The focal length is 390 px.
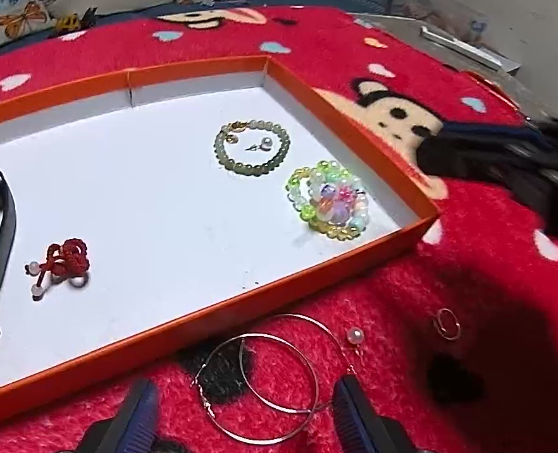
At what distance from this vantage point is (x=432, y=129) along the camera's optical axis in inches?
12.78

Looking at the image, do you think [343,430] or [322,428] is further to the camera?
[322,428]

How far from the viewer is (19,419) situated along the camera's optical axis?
0.112 m

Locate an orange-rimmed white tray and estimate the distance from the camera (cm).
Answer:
(143,74), 24.7 cm

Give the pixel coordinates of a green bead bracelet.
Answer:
(252, 147)

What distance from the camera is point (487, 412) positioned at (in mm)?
156

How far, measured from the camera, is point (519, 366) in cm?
17.8

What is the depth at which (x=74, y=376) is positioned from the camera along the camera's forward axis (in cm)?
11.4

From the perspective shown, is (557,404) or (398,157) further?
(398,157)

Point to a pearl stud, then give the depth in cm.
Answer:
(355, 337), 17.1 cm

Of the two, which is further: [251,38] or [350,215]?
[251,38]

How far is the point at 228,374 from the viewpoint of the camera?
0.487ft

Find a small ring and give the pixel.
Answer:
[448, 324]

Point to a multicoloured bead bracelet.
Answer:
[330,201]

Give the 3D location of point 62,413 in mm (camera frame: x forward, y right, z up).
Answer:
(120, -83, -70)

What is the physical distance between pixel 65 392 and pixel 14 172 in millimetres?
146

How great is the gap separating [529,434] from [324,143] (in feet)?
0.737

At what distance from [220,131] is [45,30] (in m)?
1.415

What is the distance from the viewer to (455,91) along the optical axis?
1.336 ft

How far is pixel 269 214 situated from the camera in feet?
0.698

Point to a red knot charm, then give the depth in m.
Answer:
(64, 261), 0.154 m

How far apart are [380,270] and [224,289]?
0.086 meters

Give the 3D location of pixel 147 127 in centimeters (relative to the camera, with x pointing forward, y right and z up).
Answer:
(24.4, -8.6, 6.8)
